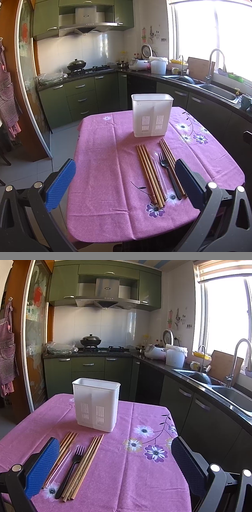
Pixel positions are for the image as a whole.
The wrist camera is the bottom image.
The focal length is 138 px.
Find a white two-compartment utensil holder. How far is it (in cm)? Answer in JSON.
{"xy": [95, 404], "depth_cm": 41.3}
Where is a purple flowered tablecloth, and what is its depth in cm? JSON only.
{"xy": [137, 499], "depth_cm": 24.0}
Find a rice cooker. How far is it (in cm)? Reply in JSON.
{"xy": [156, 353], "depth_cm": 148.7}
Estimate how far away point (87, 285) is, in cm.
166.4
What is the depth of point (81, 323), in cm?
200.5
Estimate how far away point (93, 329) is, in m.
2.083
